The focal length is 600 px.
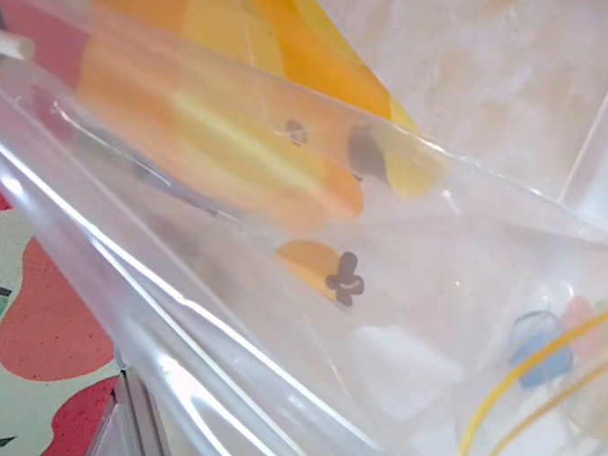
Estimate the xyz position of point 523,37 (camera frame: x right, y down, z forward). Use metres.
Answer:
(0.124, -0.102, 0.320)

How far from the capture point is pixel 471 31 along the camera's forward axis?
359 millimetres

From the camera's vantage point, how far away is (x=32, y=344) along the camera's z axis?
696 mm

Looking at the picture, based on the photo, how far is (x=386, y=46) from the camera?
438 millimetres

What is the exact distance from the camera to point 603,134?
0.254 meters

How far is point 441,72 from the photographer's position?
37.7cm

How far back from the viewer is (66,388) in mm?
732

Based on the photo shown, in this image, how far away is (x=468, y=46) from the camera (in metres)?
0.359

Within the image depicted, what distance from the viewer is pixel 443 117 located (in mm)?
365

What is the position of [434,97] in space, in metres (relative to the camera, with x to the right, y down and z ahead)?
(0.084, -0.079, 0.376)

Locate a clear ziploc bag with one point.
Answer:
(259, 270)
